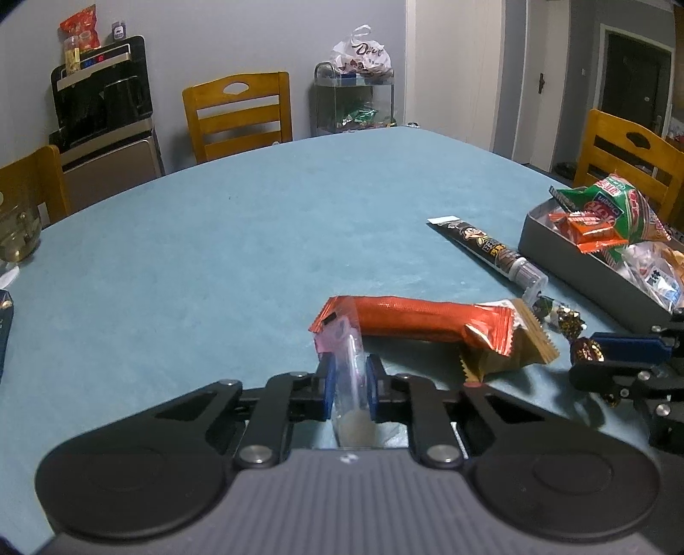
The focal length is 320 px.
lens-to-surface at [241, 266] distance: 260 millimeters
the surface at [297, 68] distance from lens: 1195 millimeters
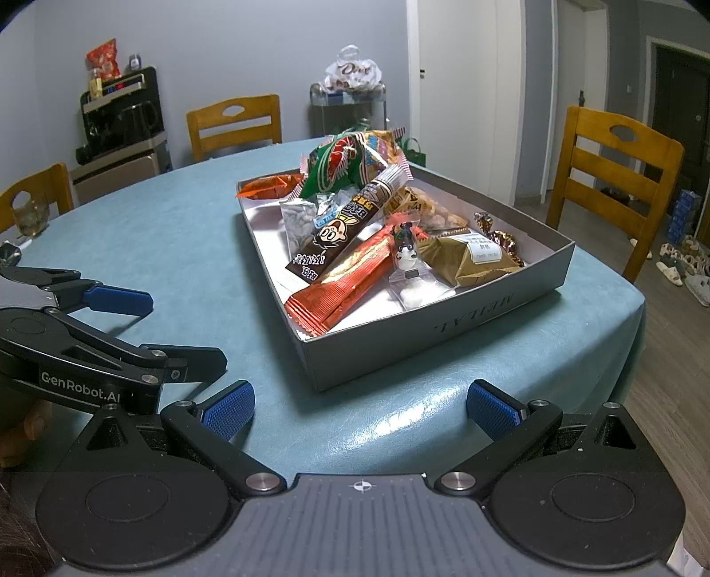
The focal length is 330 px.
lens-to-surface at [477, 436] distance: 142 millimeters
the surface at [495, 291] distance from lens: 165 millimeters
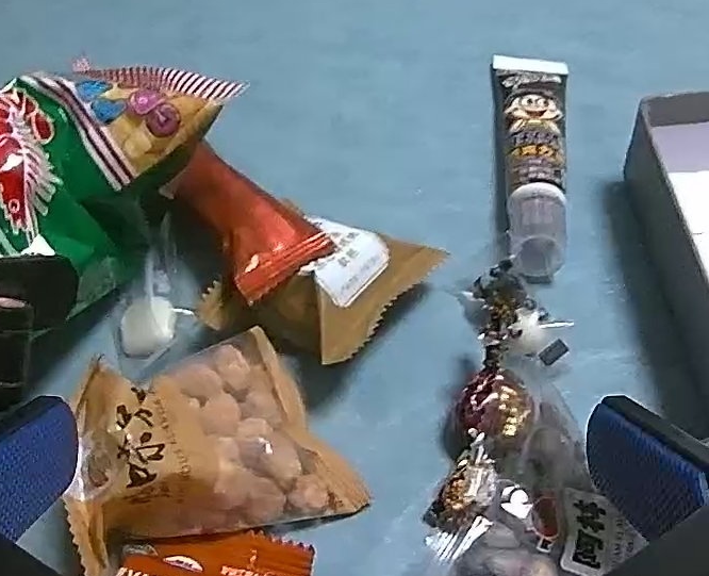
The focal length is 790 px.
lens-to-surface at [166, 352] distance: 265 millimeters
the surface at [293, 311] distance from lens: 253 millimeters
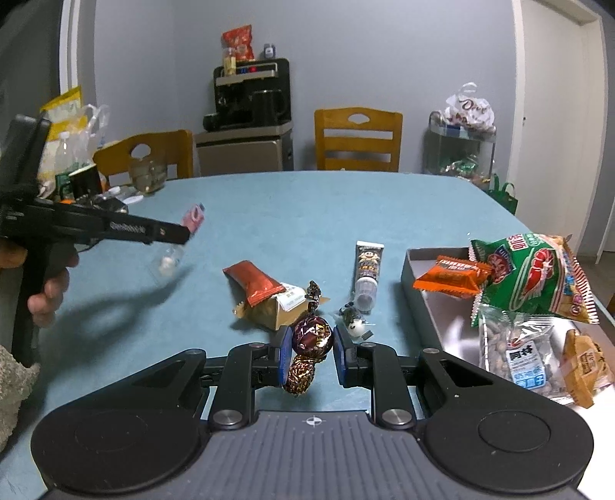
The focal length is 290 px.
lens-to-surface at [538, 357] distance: 148 millimeters
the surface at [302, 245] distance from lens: 366 millimeters
